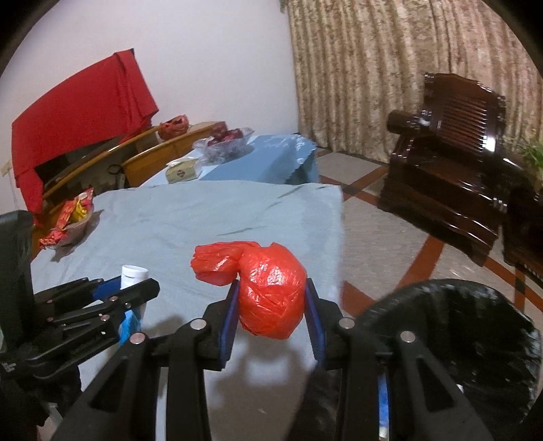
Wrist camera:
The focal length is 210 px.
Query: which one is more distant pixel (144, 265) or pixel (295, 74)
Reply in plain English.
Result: Pixel (295, 74) is further away.
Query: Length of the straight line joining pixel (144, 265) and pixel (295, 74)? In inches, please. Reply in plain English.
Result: About 102.4 inches, straight-line.
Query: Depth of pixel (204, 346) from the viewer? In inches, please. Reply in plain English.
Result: Maybe 2.6 inches.
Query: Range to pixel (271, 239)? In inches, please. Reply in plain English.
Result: It's 14.5 inches away.
